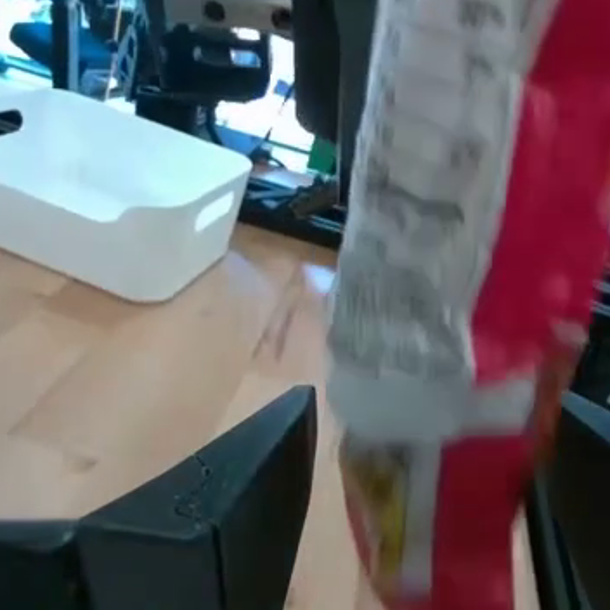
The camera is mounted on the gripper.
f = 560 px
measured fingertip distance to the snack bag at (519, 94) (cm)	6.3
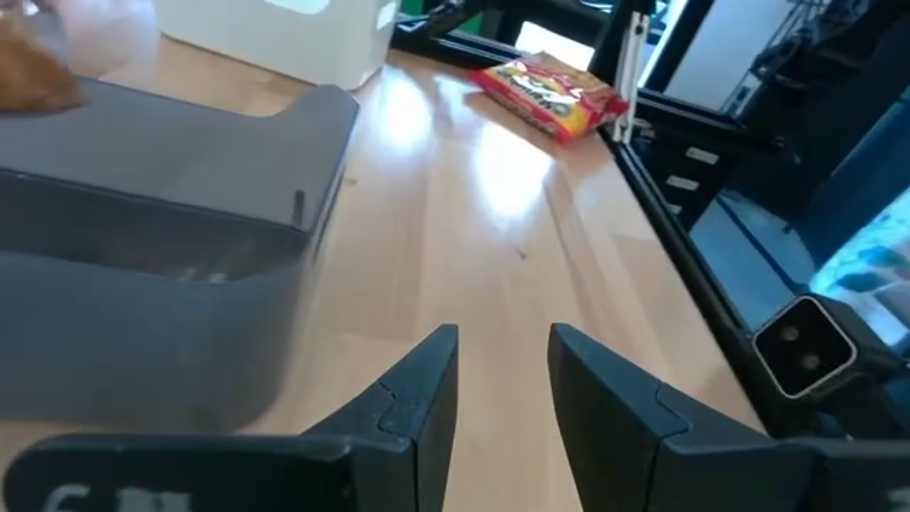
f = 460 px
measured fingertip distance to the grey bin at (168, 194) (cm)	21.0
